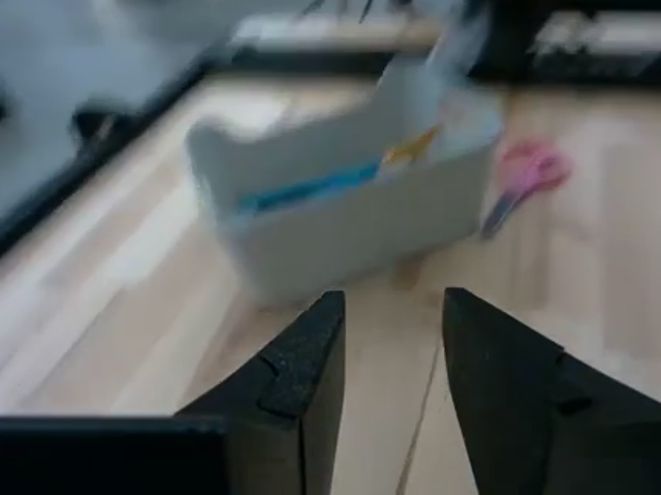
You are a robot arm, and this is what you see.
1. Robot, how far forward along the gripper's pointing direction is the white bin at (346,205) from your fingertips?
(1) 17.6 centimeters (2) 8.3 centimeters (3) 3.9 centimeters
(1)
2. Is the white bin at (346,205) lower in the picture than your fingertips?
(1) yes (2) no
(2)
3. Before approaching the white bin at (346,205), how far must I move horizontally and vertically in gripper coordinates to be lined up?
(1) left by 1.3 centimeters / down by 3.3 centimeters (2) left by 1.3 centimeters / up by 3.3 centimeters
(1)
